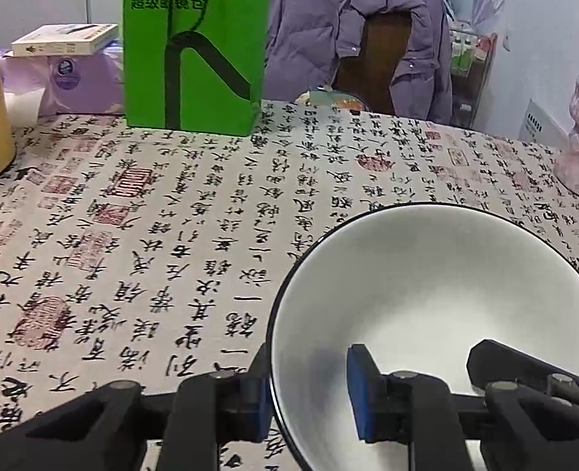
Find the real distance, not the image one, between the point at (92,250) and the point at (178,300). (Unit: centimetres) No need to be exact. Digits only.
11

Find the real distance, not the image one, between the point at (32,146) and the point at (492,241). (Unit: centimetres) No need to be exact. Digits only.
58

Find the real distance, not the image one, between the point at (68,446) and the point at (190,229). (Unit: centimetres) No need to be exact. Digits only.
37

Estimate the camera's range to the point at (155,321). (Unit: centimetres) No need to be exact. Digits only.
34

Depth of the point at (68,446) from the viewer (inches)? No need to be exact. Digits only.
3

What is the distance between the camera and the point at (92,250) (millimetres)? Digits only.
398

